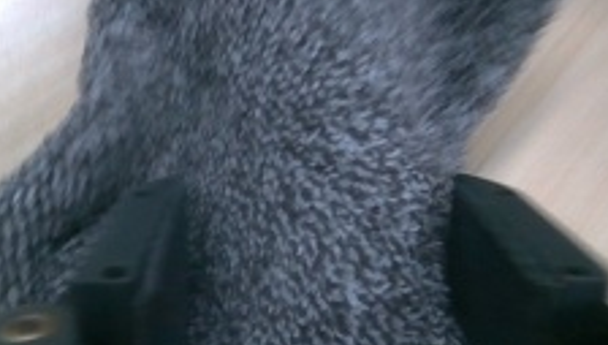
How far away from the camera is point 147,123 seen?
0.343ft

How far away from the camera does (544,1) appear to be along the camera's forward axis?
0.12 m

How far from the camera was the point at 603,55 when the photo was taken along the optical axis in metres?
0.18

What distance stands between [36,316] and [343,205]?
1.86 inches

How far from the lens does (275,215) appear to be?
0.305 ft

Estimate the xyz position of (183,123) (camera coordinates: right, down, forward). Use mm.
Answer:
(-21, -9, 103)

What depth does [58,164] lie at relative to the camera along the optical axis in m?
0.10

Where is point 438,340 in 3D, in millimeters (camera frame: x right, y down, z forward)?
(20, 25, 87)

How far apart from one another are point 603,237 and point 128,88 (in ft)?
0.39

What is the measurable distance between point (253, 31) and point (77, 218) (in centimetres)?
4.5

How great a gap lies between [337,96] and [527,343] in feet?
0.16

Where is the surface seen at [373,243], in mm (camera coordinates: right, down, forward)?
(10, 11, 91)

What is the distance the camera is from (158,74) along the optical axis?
108mm

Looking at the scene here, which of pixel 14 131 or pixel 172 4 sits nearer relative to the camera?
pixel 172 4

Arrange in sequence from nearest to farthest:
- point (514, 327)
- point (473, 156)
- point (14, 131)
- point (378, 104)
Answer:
1. point (514, 327)
2. point (378, 104)
3. point (14, 131)
4. point (473, 156)

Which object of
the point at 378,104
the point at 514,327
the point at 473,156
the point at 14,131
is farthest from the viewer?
the point at 473,156

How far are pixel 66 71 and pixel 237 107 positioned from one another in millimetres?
67

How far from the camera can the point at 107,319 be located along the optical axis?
6.7 cm

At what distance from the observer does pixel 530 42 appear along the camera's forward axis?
12.5cm

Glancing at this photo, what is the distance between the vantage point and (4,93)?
0.454 ft

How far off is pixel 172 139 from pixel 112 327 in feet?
0.14

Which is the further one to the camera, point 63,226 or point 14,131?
point 14,131

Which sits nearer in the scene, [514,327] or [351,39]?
[514,327]
